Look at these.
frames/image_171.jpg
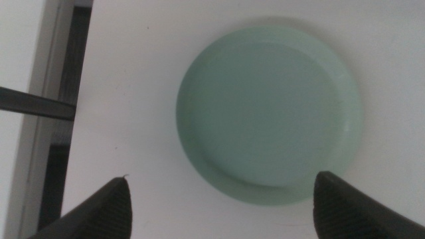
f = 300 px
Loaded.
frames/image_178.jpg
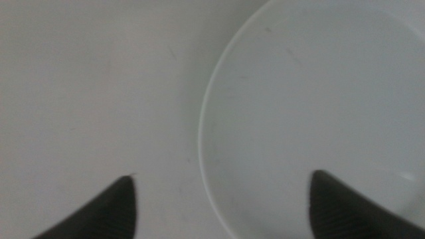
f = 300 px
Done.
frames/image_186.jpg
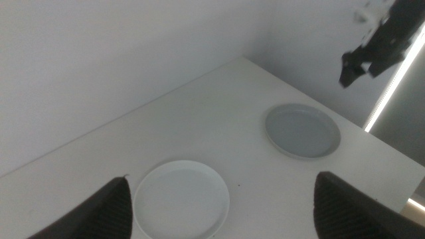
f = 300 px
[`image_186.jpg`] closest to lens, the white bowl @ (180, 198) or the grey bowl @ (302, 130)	The white bowl
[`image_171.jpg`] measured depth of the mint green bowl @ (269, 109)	31.6cm
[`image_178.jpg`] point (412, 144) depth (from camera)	20.8cm
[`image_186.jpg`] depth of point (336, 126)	75.1cm
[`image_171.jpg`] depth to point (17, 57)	33.4cm
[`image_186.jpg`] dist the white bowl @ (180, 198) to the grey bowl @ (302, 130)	34.7cm
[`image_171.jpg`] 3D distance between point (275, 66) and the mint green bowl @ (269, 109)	4.7cm
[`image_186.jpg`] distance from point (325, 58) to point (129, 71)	59.1cm
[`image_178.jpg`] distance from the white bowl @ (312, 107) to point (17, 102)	17.2cm
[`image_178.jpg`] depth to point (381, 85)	19.8cm
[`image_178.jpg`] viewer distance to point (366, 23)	19.0cm
